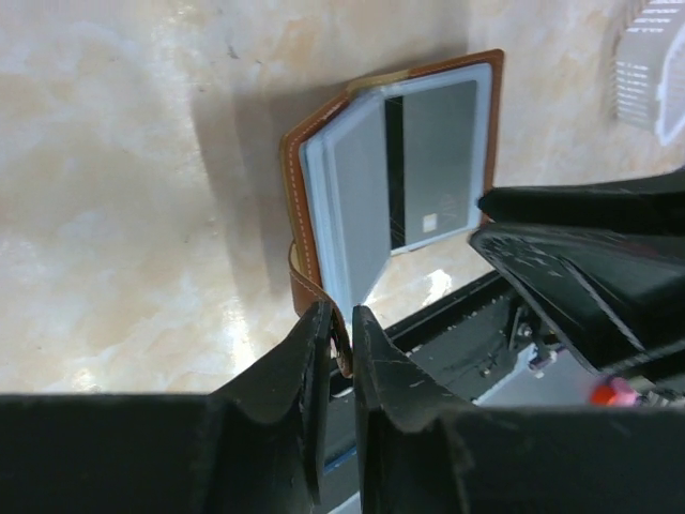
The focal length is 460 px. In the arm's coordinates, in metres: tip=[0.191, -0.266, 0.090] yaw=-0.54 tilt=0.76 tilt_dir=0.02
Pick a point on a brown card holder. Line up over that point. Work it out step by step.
Brown card holder: at (303, 256)
Where the gripper would land: (227, 236)
Gap right in the picture ≈ 0.015 m
Gap up in the picture ≈ 0.000 m
Picture right, in the arm's axes = (cos(yaw), sin(yaw)) = (cos(-0.54), sin(-0.54)) = (0.858, -0.514)
Picture up, in the arm's axes = (-sin(yaw), cos(yaw)) = (0.514, 0.858)
Move = gap right × picture right + gap up × picture up = 0.015 × (0.858, -0.514) + 0.000 × (0.514, 0.858) = (0.013, -0.008) m
Target = tip + move = (0.191, -0.266) + (0.013, -0.008) = (0.204, -0.274) m
Distance to move = √(0.013² + (-0.008)²) = 0.015 m
Lined up already (within 0.02 m)? 0.015 < 0.02, so yes
